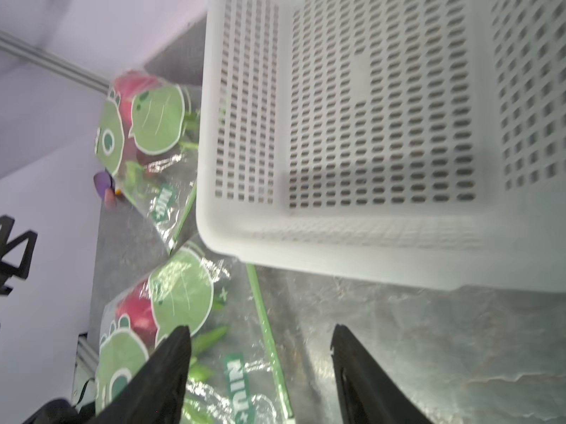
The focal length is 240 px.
Moving the magenta dragon fruit at (x=137, y=312) over to the white perforated basket at (x=376, y=128) requires a horizontal shift in the frame to the right.
the depth move for the white perforated basket at (x=376, y=128) to reach the magenta dragon fruit at (x=137, y=312), relative to the camera, is farther
The vertical direction in the image that takes the gripper away from the white perforated basket at (x=376, y=128) is down.
In image terms, the vertical direction the magenta dragon fruit at (x=137, y=312) must move to reach the white perforated basket at (x=376, y=128) is up.
